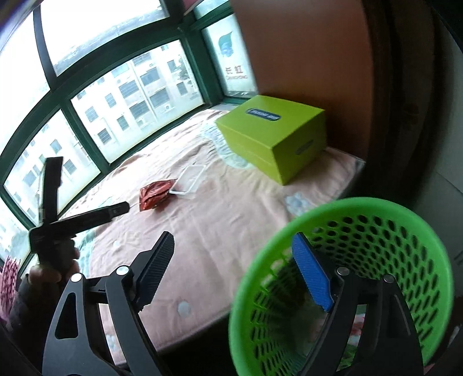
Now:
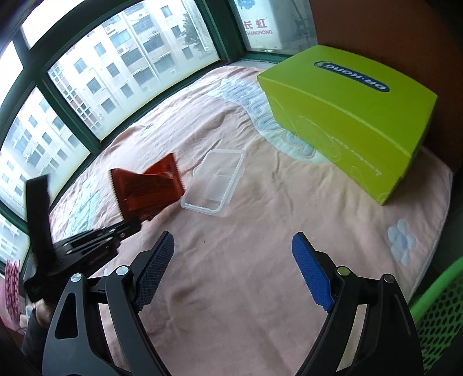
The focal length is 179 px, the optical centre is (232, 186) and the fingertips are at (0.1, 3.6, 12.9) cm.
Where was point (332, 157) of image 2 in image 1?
[256, 164]
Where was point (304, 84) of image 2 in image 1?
[234, 125]
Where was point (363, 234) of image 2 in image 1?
[266, 200]
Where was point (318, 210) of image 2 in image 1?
[242, 190]
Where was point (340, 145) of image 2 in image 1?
[254, 155]
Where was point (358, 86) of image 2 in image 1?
[261, 120]
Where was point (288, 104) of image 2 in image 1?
[229, 137]
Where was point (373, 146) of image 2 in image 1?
[262, 150]
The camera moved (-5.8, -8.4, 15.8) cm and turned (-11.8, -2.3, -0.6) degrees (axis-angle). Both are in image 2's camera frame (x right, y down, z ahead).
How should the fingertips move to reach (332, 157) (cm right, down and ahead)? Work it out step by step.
Match in image 1: (256, 164)
Lens distortion: too large to triangulate
Depth by eye ~ 18.5 cm
Right of the camera ~ 11.7 cm
Down from the camera ~ -3.5 cm
From the fingertips = (right, down, depth) - fingertips = (11.7, -3.5, 18.5) - (0.1, 3.6, 12.9) = (11.6, -7.1, 5.6) cm
If I closed now, would that point be between the fingertips? no
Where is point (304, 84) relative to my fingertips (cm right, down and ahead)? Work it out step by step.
Match in image 1: (234, 125)
Lens distortion: too large to triangulate
Depth by eye ~ 15.6 cm
Right of the camera ~ 7.6 cm
Down from the camera ~ -10.9 cm
From the fingertips = (right, down, depth) - fingertips = (7.6, -10.9, 15.6) - (0.1, 3.6, 12.9) = (7.5, -14.5, 2.7) cm
If I closed now, would that point be between the fingertips? no
